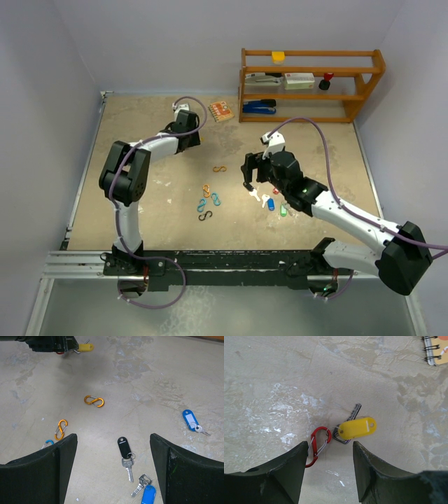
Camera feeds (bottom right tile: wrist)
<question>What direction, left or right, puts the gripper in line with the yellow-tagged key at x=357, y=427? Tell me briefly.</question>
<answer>Right, no doubt.</answer>
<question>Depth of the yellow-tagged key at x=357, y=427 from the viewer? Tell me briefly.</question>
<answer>Close to 16.2 cm.</answer>
